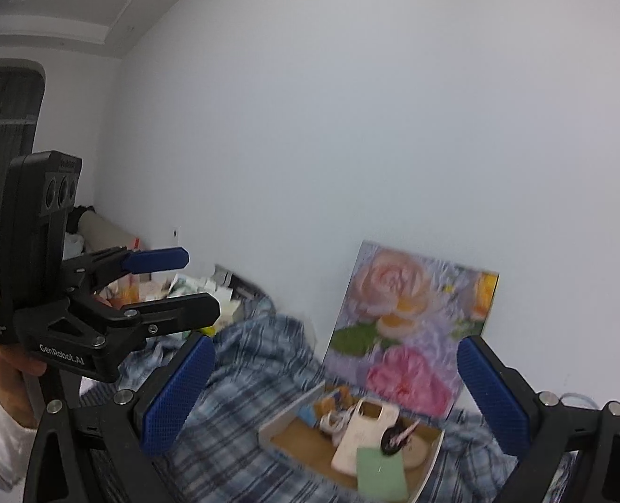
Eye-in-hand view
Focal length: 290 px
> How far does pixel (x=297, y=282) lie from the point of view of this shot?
Approximately 76.2cm.
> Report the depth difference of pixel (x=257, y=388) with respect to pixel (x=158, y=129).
Approximately -74.1cm.
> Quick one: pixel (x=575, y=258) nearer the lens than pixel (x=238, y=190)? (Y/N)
Y.
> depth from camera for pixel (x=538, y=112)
Approximately 39.0cm.
